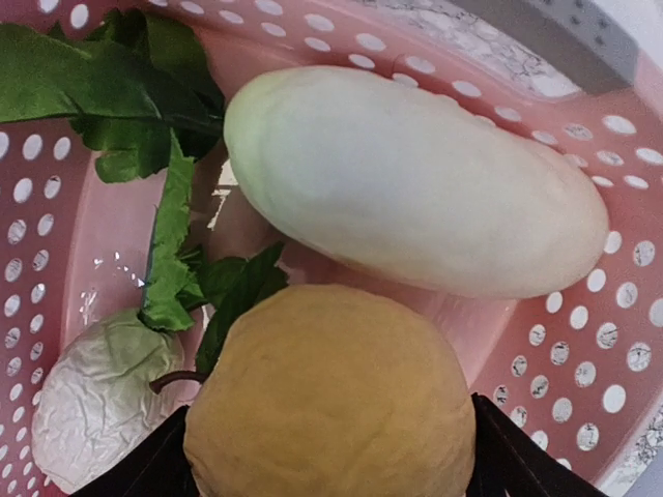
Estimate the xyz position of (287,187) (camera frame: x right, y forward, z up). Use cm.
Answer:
(-0.8, 8.0, 1.3)

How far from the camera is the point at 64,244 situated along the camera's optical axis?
122mm

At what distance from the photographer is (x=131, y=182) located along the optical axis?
4.90 inches

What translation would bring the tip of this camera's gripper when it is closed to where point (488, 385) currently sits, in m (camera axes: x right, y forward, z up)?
(0.072, 0.044, -0.010)

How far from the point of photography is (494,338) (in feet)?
0.470

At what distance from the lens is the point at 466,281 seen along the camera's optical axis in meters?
0.088

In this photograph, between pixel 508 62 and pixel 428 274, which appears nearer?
pixel 508 62

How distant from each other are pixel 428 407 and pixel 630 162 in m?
0.081

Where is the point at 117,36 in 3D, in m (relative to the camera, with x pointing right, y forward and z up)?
(-0.069, 0.092, 0.070)

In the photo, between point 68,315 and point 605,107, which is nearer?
point 605,107

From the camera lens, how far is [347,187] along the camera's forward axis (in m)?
0.077

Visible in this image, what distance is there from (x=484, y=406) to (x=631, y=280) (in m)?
0.067

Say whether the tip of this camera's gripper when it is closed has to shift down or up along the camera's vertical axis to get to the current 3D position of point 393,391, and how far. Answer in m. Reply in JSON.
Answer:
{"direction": "up", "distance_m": 0.022}

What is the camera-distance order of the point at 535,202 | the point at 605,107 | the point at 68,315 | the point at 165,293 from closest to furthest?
the point at 605,107
the point at 535,202
the point at 165,293
the point at 68,315

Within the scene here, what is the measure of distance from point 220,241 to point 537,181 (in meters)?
0.107

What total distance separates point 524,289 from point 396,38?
0.076 metres

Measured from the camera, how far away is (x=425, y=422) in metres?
0.065

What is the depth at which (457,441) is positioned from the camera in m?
0.066

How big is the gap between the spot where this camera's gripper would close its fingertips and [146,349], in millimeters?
65

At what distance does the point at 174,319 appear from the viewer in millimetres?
109

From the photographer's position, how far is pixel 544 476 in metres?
0.049

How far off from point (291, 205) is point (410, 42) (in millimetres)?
49

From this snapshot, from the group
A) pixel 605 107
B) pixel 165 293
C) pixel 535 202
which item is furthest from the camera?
pixel 165 293

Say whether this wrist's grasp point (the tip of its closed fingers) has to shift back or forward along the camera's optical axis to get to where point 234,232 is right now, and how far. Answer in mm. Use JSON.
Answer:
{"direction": "forward", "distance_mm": 36}

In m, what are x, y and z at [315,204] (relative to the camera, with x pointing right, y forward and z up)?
(-0.002, 0.080, 0.009)

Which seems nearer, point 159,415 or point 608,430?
point 608,430

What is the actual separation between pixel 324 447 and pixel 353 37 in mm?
95
